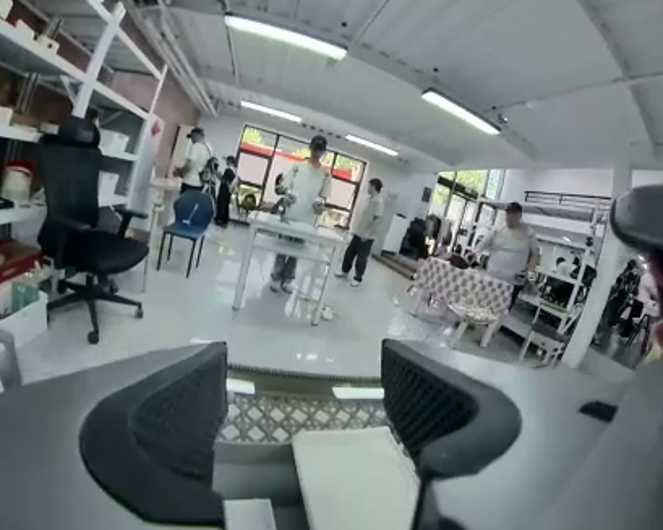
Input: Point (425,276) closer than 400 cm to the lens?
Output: Yes.
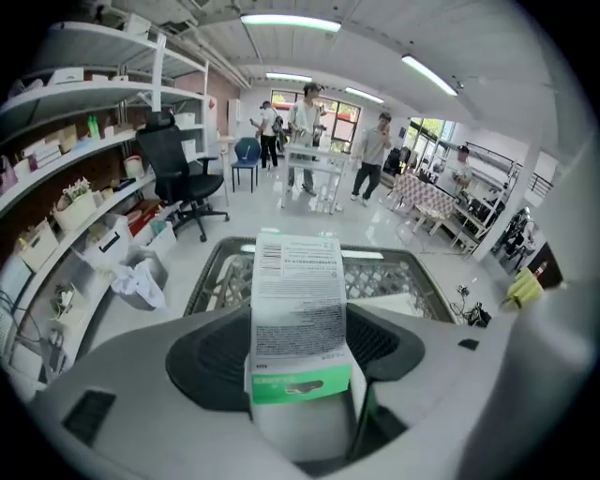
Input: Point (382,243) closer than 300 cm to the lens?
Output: Yes.
